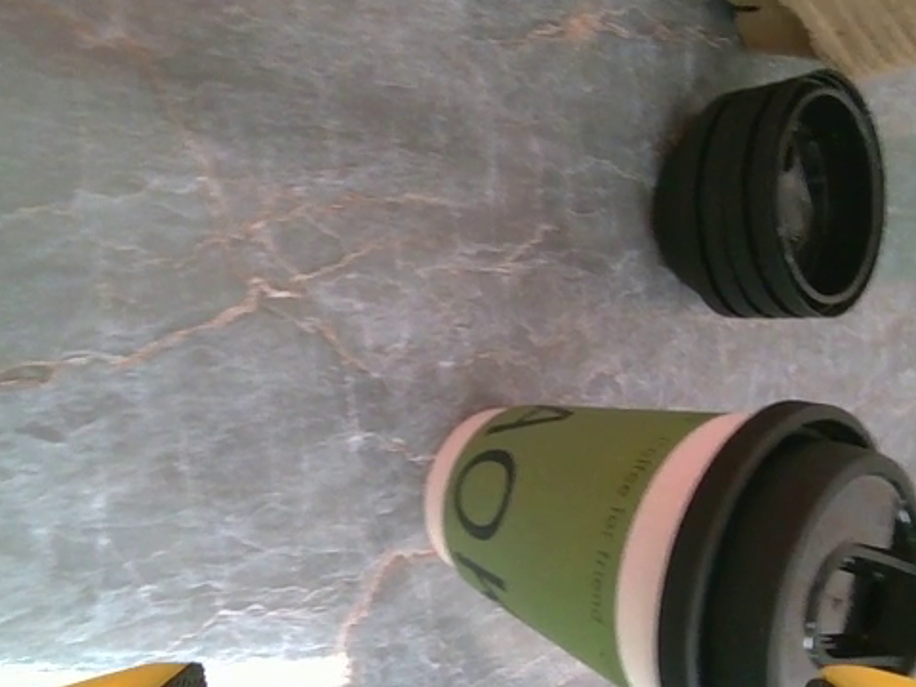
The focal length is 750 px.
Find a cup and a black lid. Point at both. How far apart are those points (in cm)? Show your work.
Cup: at (709, 558), depth ≈ 15.3 cm
Black lid: at (798, 501), depth ≈ 15.3 cm
Gap in the image plane ≈ 2.2 cm
Depth gap = 15.3 − 15.3 = 0.0 cm
Distance = √(gap in the image plane² + depth gap²) = √(2.2² + 0.0²) = 2.2 cm
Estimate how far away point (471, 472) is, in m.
0.228
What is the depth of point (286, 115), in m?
0.201
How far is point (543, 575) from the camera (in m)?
0.191
